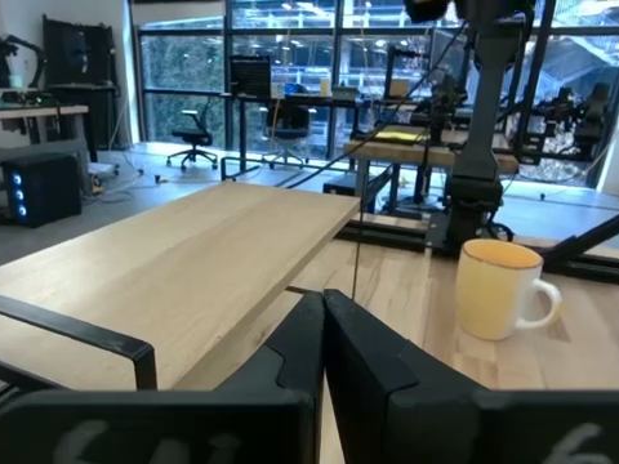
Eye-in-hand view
the orange mug offset from the jaw tips along pointing direction	12.6 inches
the orange mug sideways distance from gripper	9.1 inches right
